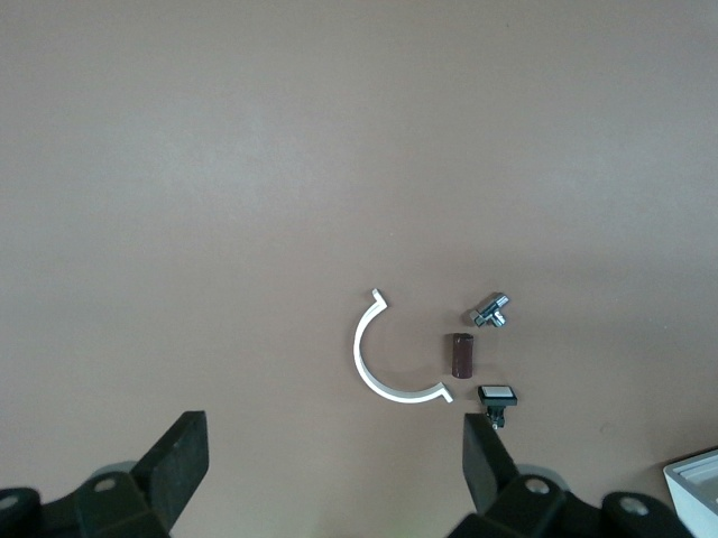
1. how far away is the spot at 613,185 from the camera in this shot
Give it in inches. Roughly is fine.
In camera coordinates, the spot at 613,185 has a depth of 24 inches.
2. How far off is the spot at 657,519 from whoever took this picture? Give it in inches. Roughly is fine.
Along the camera's viewing axis, the spot at 657,519 is 4 inches out.
3. depth of the spot at 339,135
Give it in inches. Roughly is fine.
From where the picture was taken, the spot at 339,135 is about 24 inches away.
4. So how far away from us is the spot at 526,212 in this picture? Give it in inches. Roughly is fine.
The spot at 526,212 lies at roughly 24 inches from the camera.
5. Depth reading at the spot at 313,483? Give it in inches. Roughly is fine.
The camera sees the spot at 313,483 at a depth of 27 inches.
6. depth of the spot at 628,157
Give it in inches. Roughly is fine.
The z-distance from the camera to the spot at 628,157 is 24 inches.
7. Range to the spot at 310,228? Give it in inches. Roughly is fine.
The distance between the camera and the spot at 310,228 comes out to 25 inches.
8. How far is the spot at 628,157 located from the spot at 657,519? Give it in inches. Roughly is fine.
The distance separating the spot at 628,157 and the spot at 657,519 is roughly 25 inches.
